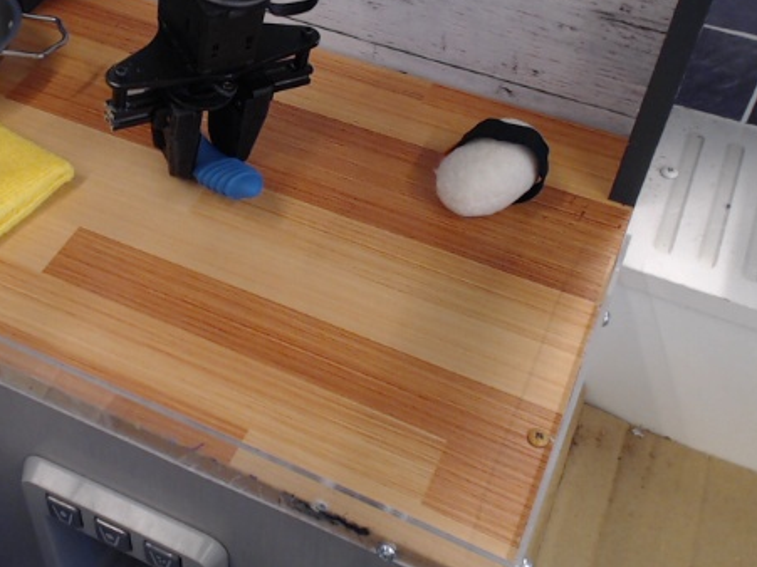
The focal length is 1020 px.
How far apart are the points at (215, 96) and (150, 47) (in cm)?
3.9
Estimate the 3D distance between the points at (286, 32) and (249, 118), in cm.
4.2
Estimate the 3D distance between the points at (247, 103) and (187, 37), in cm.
4.5
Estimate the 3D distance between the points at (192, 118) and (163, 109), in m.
0.013
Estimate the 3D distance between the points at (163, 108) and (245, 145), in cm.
5.3
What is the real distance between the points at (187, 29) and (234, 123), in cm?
6.4
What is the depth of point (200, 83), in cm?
46.1
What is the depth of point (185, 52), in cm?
44.5
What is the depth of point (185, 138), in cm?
46.0
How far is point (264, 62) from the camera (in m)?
0.453
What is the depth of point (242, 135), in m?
0.480
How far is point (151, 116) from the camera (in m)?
0.453
